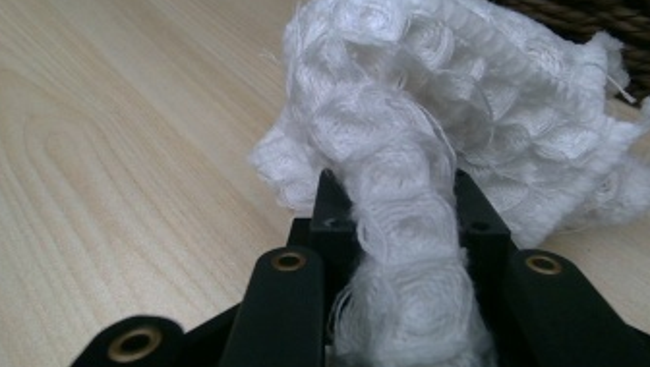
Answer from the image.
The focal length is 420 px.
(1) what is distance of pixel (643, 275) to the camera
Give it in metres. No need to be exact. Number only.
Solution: 0.12
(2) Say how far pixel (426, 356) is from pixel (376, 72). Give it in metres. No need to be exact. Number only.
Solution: 0.05
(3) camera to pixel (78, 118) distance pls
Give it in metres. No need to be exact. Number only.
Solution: 0.17
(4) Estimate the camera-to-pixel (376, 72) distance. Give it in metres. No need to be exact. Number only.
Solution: 0.08
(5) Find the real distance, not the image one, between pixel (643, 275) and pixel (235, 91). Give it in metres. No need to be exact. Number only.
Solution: 0.15
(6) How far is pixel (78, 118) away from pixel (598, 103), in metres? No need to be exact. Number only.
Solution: 0.18
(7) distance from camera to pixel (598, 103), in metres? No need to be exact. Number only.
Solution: 0.09
